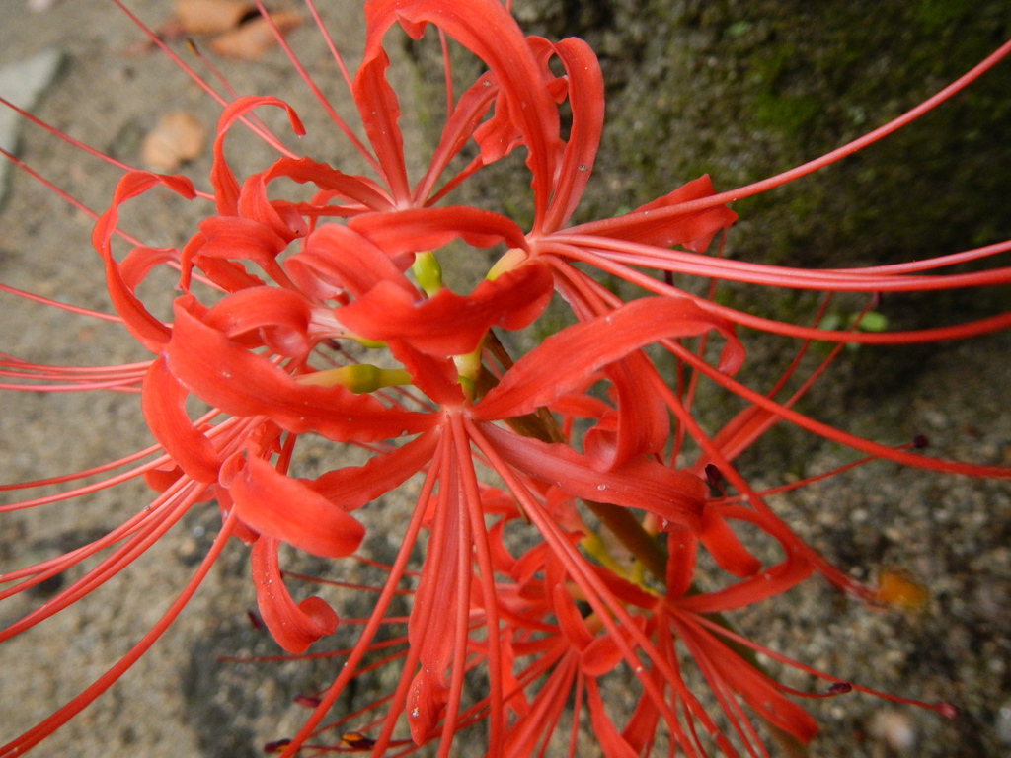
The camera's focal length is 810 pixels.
Q: Looking at this photo, what's the depth of the red petal located at 599,351?
(A) 0.182 m
(B) 0.086 m
A: (B) 0.086 m
Q: Estimate how far from the lens pixel 671,232 is.
(A) 0.056 m
(B) 0.397 m
(C) 0.207 m
(D) 0.108 m
A: (D) 0.108 m
Q: Work out how far pixel 290,634 is from the camera's viewpoint.
(A) 0.054 m
(B) 0.099 m
A: (B) 0.099 m
Q: Please tell me the depth of pixel 288,519 as seen from the camera.
(A) 0.032 m
(B) 0.020 m
(C) 0.083 m
(D) 0.051 m
A: (C) 0.083 m
